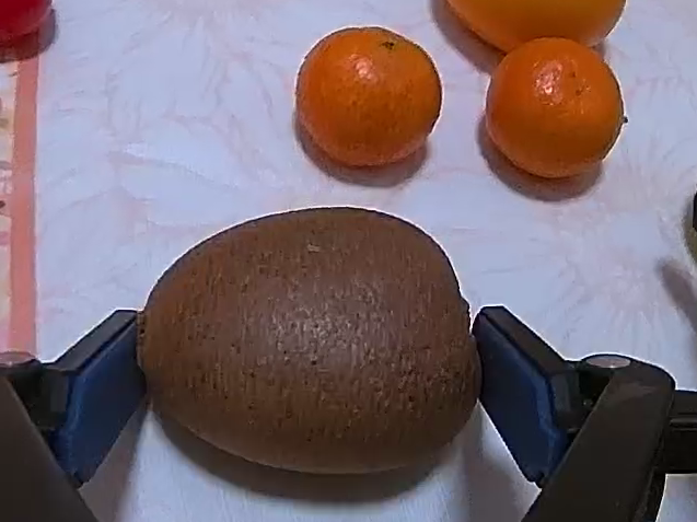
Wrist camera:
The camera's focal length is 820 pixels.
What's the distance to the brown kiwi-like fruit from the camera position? Roughly 130 mm from the viewpoint.
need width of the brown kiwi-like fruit Roughly 58 mm.
